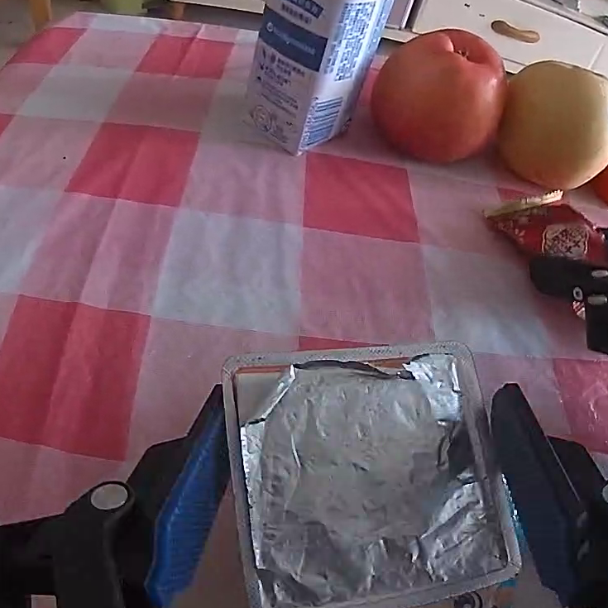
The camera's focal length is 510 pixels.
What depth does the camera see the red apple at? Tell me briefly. The depth at the red apple is 24.5 cm.
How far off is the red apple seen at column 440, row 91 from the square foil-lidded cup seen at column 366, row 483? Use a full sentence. The real-world distance between the square foil-lidded cup seen at column 366, row 483 and the red apple seen at column 440, row 91 is approximately 20.0 cm.
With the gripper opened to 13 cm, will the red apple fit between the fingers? Yes
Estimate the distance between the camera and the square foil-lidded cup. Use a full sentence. From the viewpoint of this photo, the square foil-lidded cup is 10.1 cm away.
